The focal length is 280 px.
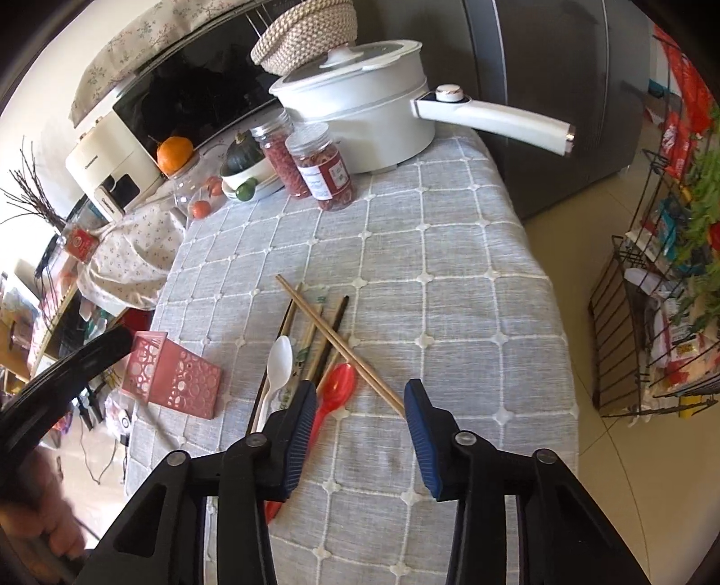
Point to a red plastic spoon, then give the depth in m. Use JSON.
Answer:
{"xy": [337, 385], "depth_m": 0.250}

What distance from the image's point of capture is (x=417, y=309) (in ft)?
0.88

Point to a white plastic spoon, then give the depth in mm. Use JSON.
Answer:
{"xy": [279, 360], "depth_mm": 281}

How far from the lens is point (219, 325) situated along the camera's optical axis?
0.34m

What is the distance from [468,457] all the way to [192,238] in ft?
1.92

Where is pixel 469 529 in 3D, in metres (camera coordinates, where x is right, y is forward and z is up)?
(0.023, 0.042, -0.045)

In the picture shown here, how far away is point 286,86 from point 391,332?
13.17 inches

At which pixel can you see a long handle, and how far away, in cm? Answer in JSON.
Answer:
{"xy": [501, 121], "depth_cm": 22.8}

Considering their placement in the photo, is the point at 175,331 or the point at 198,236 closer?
the point at 175,331

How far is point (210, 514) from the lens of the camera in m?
0.22

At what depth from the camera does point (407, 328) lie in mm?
261

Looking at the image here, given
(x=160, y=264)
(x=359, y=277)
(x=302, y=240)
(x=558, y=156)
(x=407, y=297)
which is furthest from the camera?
(x=160, y=264)

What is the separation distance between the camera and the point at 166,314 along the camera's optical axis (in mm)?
393

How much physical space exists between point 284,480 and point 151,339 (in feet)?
0.89

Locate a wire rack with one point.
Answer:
(648,315)

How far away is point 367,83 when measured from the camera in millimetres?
243

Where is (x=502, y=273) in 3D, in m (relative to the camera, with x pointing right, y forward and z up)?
(0.143, 0.253, 0.044)

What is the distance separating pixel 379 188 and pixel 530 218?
500mm

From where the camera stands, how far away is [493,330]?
0.23m

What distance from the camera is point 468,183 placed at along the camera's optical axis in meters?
0.32

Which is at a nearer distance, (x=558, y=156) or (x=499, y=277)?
(x=499, y=277)
